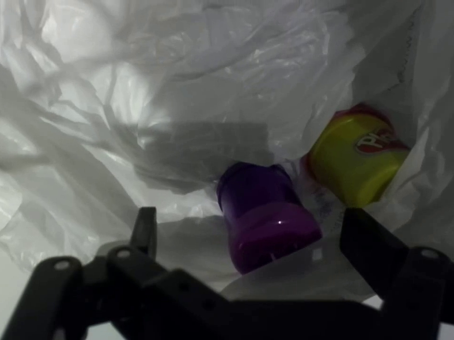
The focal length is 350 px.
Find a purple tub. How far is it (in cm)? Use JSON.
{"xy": [265, 216], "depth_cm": 15.6}
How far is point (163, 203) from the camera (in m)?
0.205
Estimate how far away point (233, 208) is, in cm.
17.7
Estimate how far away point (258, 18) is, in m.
0.157
